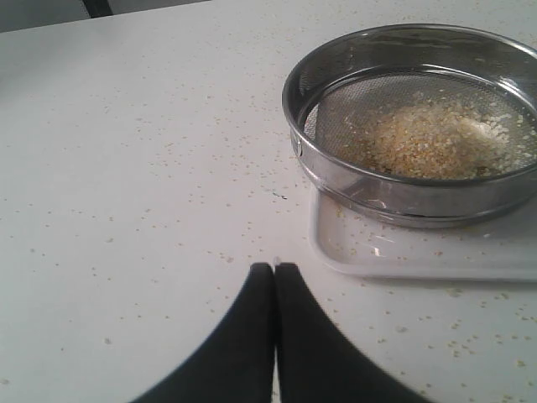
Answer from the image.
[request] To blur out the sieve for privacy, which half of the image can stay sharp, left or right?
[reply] Left.
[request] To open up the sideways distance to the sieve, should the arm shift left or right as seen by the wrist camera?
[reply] Left.
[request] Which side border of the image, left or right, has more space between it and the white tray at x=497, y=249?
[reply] Left.
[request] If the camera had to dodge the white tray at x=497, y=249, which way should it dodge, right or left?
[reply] Left.
